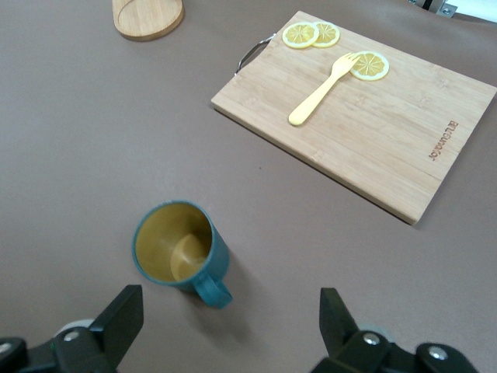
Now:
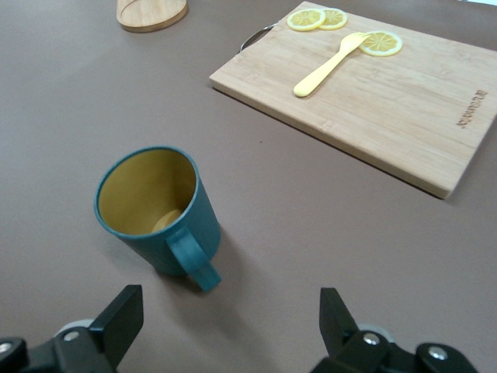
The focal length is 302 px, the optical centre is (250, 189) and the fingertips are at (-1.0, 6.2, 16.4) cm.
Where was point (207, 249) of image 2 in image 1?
[219, 274]
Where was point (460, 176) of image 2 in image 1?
[426, 207]
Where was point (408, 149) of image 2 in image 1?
[386, 180]
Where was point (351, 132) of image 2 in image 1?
[338, 163]
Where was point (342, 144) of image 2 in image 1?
[331, 174]
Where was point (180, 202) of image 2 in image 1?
[193, 228]
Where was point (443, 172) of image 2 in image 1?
[412, 203]
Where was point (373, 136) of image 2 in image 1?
[357, 167]
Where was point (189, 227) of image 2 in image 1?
[208, 270]
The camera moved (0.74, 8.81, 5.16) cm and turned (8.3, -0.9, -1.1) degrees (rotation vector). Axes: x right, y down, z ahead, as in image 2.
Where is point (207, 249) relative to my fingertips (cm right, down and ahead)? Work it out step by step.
In image 1: (219, 274)
Lens distortion: small
Corrected for the turn = (219, 274) rotated by (-8.3, 0.9, 1.1) degrees = (220, 323)
Parallax in y = 323 - 249 = 74 px
Pixels from centre = 323 - 189 = 134 px
Depth = (focal length * move down - pixels from centre * move ahead) / parallax = (302 * 8.81 - 134 * 5.16) / 74 = (2660.62 - 691.44) / 74 = 1969.18 / 74 = 26.6 cm
Right of the camera = (x - centre x) * depth / focal length = (207 - 250) * 26.6 / 302 = -3.8 cm
Down from the camera = (y - centre y) * depth / focal length = (249 - 189) * 26.6 / 302 = 5.3 cm
Offset = (right, down, depth) - fingertips = (-3.8, 5.3, 26.6) - (-1.0, 6.2, 16.4) = (-2.8, -0.9, 10.2) cm
Between the fingers? no
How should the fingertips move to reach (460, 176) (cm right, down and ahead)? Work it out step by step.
In image 1: (426, 207)
Lens distortion: small
Corrected for the turn = (426, 207) rotated by (-8.3, 0.9, 1.1) degrees = (435, 256)
Parallax in y = 256 - 176 = 80 px
Pixels from centre = 256 - 189 = 67 px
Depth = (focal length * move down - pixels from centre * move ahead) / parallax = (302 * 8.81 - 67 * 5.16) / 80 = (2660.62 - 345.72) / 80 = 2314.9 / 80 = 28.9 cm
Right of the camera ~ 20.3 cm
Down from the camera ~ -1.3 cm
Offset = (right, down, depth) - fingertips = (20.3, -1.3, 28.9) - (-1.0, 6.2, 16.4) = (21.3, -7.5, 12.5) cm
Between the fingers? no
